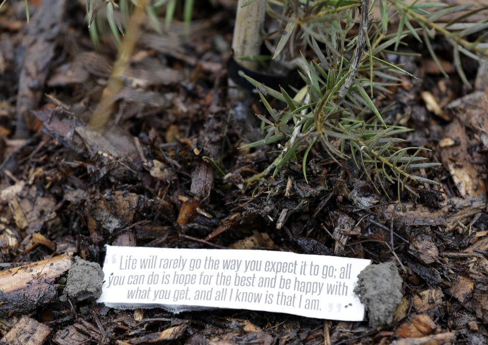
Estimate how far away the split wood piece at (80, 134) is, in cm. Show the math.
Edges: (35, 117), (139, 156)
Actual size ≈ 6.5 cm
Size in pixels = √((139 − 35)² + (156 − 117)²) = 111 px
Focal length ≈ 990 px
Depth = focal length × actual size / size in pixels = 990 × 6.5 / 111 = 58.0 cm
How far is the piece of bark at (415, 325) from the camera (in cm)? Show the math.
Edges: (395, 333), (435, 324)
Actual size ≈ 2.1 cm
Size in pixels = √((435 − 395)² + (333 − 324)²) = 41 px
Depth = focal length × actual size / size in pixels = 990 × 2.1 / 41 = 50.7 cm
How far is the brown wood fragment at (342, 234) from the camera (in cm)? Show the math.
Edges: (348, 215), (335, 253)
Actual size ≈ 2.2 cm
Size in pixels = √((348 − 335)² + (253 − 215)²) = 40 px
Depth = focal length × actual size / size in pixels = 990 × 2.2 / 40 = 54.5 cm
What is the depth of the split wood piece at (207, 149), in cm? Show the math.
Edges: (214, 97), (195, 199)
Actual size ≈ 6.0 cm
Size in pixels = √((214 − 195)² + (199 − 97)²) = 104 px
Depth = focal length × actual size / size in pixels = 990 × 6.0 / 104 = 57.1 cm
